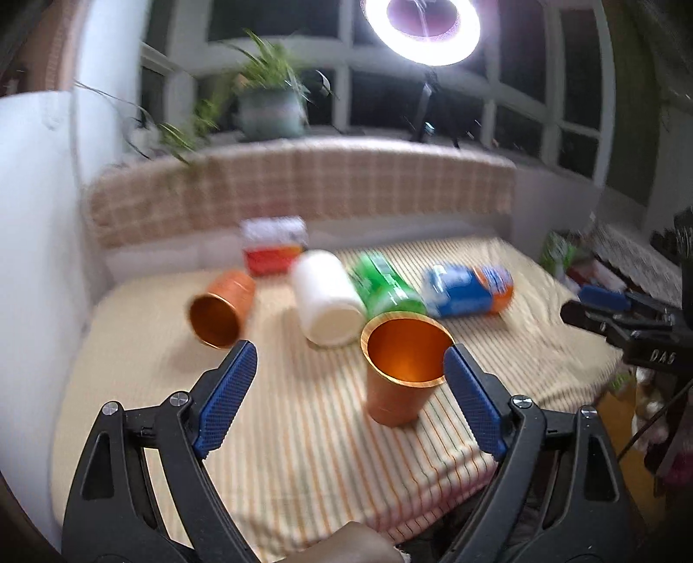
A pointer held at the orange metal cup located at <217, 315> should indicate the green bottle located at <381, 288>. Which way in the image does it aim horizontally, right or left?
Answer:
right
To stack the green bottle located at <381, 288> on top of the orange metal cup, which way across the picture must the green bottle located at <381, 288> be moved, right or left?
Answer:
left
